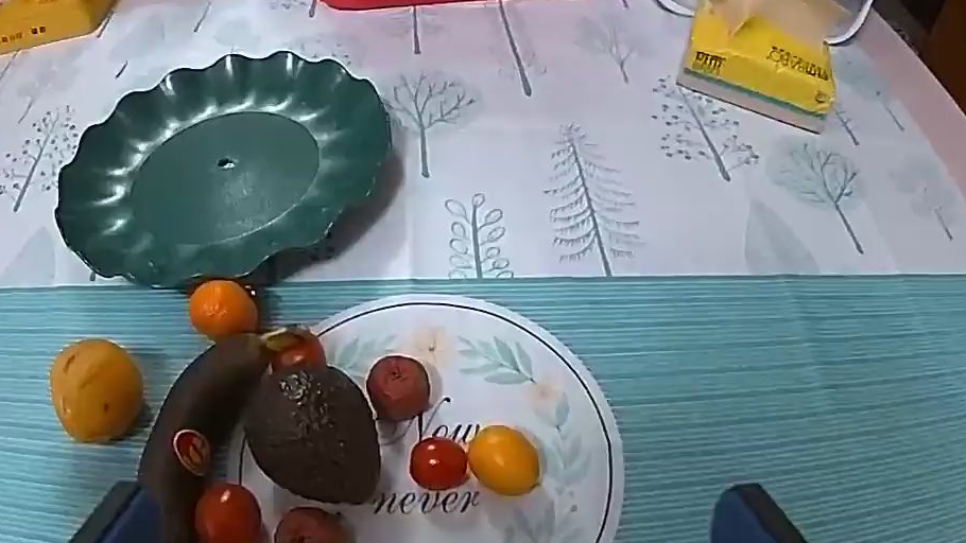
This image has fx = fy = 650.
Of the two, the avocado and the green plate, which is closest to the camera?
avocado
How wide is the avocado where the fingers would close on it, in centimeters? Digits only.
6.0
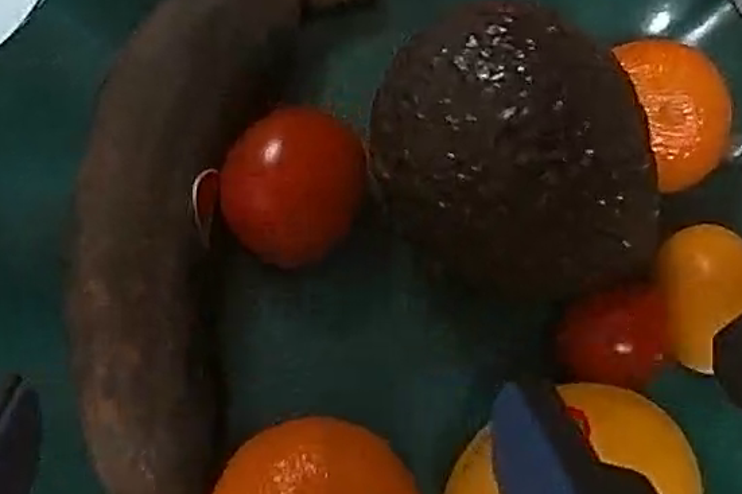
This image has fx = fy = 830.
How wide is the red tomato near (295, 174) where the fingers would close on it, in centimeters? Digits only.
3.5
